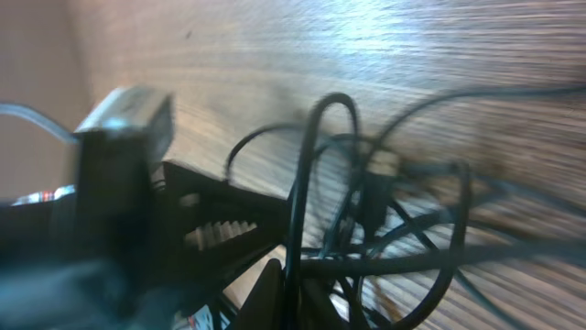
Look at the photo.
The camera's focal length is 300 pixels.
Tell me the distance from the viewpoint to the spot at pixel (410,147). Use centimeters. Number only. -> 15
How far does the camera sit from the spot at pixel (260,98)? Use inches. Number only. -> 9
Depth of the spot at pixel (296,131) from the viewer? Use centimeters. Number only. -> 21
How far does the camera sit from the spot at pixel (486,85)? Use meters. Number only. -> 0.12
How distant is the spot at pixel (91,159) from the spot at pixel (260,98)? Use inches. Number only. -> 5
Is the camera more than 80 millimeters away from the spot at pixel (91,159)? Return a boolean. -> True
